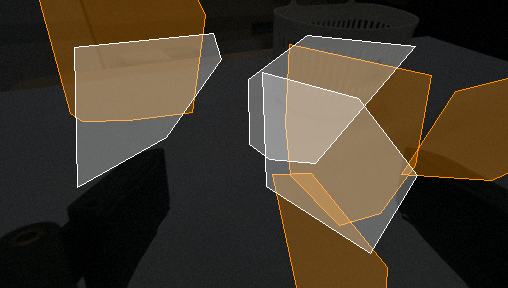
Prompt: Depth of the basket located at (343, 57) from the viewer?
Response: It's roughly 25.0cm from the lens.

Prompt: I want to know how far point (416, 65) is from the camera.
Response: About 44.3cm from the camera.

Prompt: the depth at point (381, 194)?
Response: Maybe 21.2cm.

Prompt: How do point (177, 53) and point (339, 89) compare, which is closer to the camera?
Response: Looks like point (339, 89).

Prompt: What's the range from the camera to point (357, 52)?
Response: That's 24.6cm.

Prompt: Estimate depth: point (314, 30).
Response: I'd estimate 24.2cm.

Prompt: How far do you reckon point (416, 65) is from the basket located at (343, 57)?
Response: Straight line: 27.7cm.

